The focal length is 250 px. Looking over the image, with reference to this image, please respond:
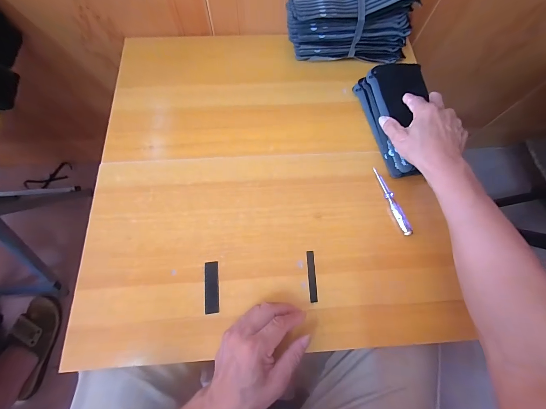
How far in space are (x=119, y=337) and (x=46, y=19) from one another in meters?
0.604

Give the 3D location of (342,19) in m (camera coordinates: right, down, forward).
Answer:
(0.117, -0.314, 0.422)

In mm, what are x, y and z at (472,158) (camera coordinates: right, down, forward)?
(952, -219, 1188)

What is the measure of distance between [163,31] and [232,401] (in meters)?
0.651

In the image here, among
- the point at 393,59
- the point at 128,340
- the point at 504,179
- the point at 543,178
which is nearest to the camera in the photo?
the point at 128,340

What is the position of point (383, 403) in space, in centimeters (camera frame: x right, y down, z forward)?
(15.2, 27.5, 34.3)

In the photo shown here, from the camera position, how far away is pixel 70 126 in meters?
0.926

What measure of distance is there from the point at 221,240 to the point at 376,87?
1.226 feet

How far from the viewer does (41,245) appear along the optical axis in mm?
737

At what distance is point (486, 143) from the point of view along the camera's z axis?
1126 millimetres

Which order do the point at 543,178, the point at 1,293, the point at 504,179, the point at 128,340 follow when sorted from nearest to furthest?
the point at 128,340
the point at 1,293
the point at 543,178
the point at 504,179

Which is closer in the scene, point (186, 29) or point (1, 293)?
point (186, 29)

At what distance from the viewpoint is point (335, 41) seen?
0.456m

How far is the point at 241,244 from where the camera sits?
14.73 inches

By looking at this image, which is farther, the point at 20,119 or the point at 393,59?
the point at 20,119

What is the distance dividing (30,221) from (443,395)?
131.0cm

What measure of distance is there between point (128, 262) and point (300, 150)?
1.040ft

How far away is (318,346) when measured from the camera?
12.89 inches

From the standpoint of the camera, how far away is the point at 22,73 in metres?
0.746

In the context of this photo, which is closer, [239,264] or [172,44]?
[239,264]

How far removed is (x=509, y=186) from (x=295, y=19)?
1.224 metres

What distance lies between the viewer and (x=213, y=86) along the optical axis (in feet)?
1.724

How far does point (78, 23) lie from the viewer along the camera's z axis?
486mm
